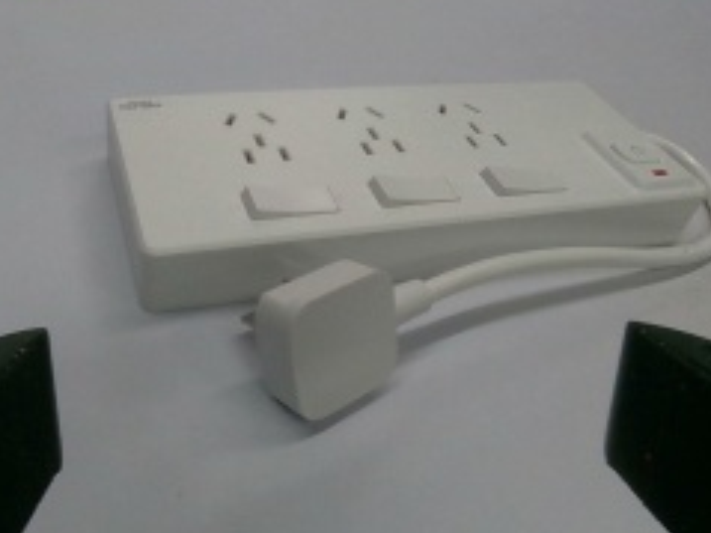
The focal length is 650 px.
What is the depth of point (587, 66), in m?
0.366
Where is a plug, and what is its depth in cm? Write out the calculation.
Pixel: (322, 320)
Edges: (262, 369), (392, 311)
Size in pixels = sqrt((392 - 262)^2 + (369 - 311)^2) = 142 px
Real size: about 3.9 cm
Depth = focal length * real size / size in pixels = 650 * 3.9 / 142 = 17.9 cm
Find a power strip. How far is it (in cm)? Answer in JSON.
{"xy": [412, 180], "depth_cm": 21.8}
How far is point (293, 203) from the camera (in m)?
0.201
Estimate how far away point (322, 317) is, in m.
0.163
